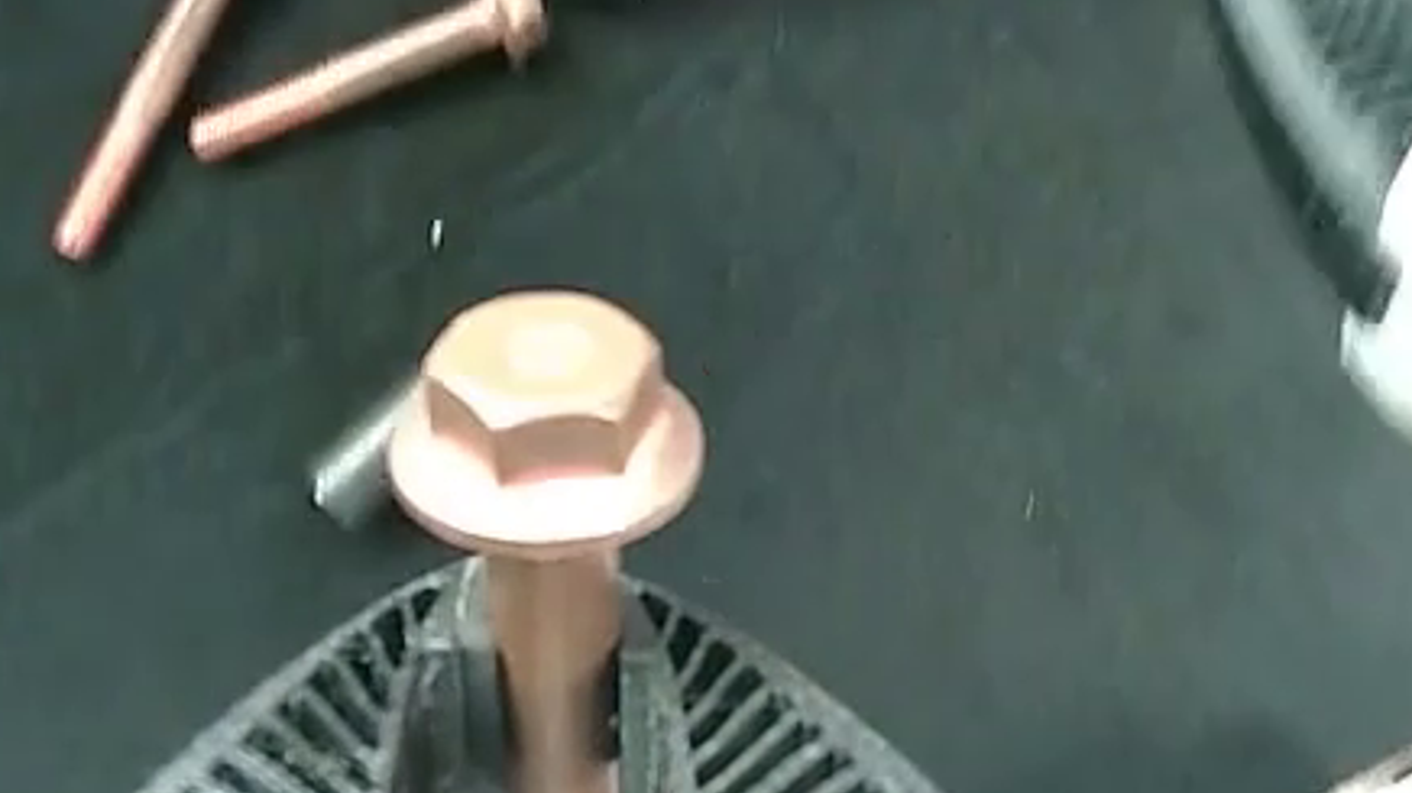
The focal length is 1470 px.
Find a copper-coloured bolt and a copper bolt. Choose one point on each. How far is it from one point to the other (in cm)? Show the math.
Copper-coloured bolt: at (548, 445), depth ≈ 10.7 cm
Copper bolt: at (503, 14), depth ≈ 30.2 cm
Offset across the image ≈ 8.7 cm
Depth offset = 30.2 - 10.7 = 19.5 cm
Straight-line distance = √(offset across the image² + depth offset²) = √(8.7² + 19.5²) = 21.4 cm
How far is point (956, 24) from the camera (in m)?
0.312
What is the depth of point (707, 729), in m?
0.112
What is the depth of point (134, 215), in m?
0.300
